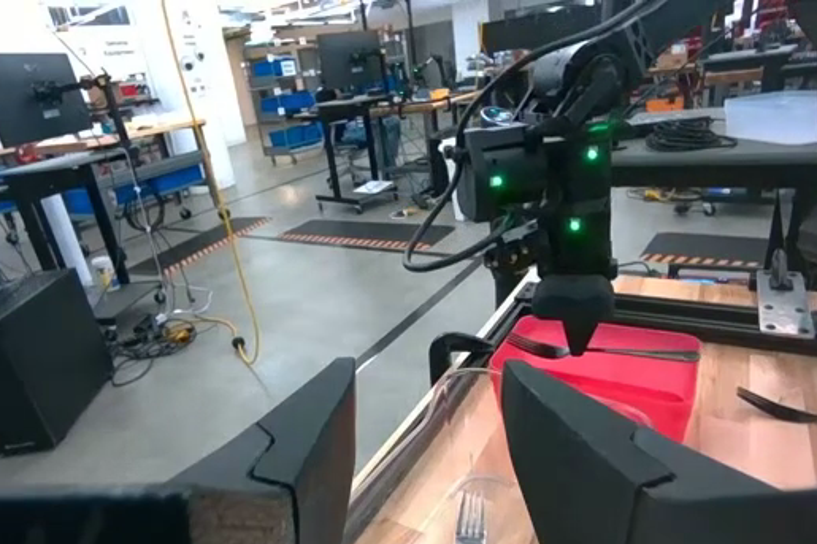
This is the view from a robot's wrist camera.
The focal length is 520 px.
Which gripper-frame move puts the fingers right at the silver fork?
2.2 inches right, 10.5 inches down and 8.5 inches forward, relative to the hand.
